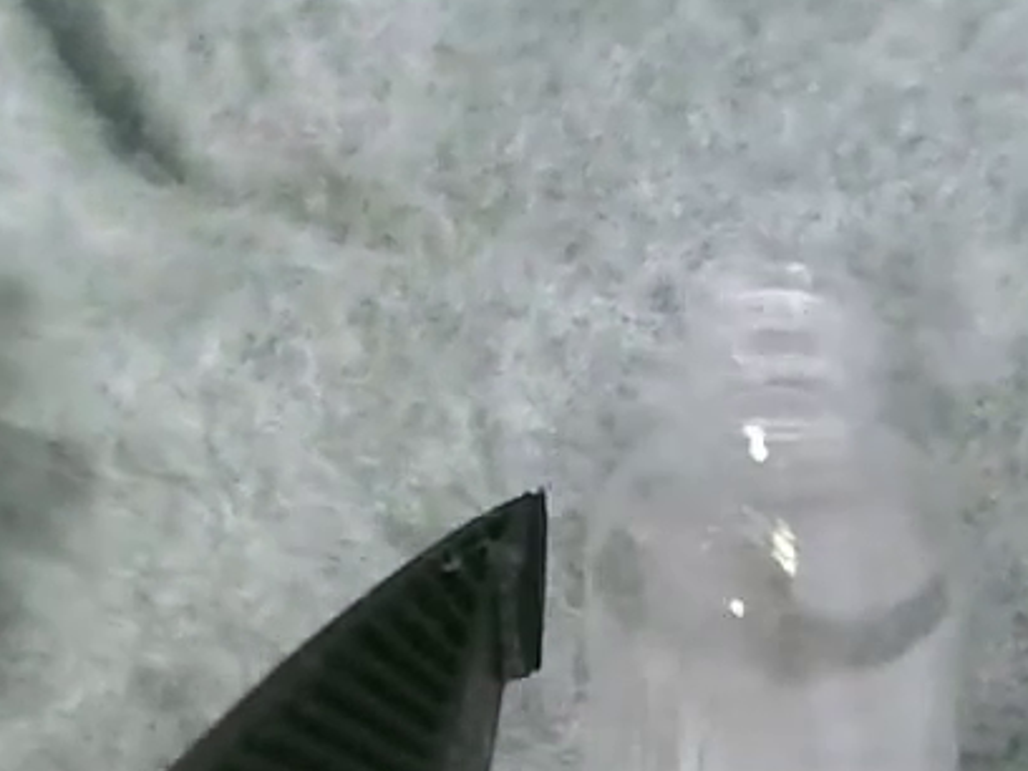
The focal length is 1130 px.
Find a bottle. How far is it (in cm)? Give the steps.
Pixel: (774, 595)
Endpoints: (588, 611), (956, 611)
Size in the image = 956 - 588 = 368 px
Real size ~ 5.0 cm
Distance from the camera = focal length * real size / size in the image = 1130 * 5.0 / 368 = 15.4 cm
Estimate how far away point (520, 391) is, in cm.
14.0
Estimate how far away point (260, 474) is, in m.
0.141
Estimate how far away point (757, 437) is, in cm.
14.3
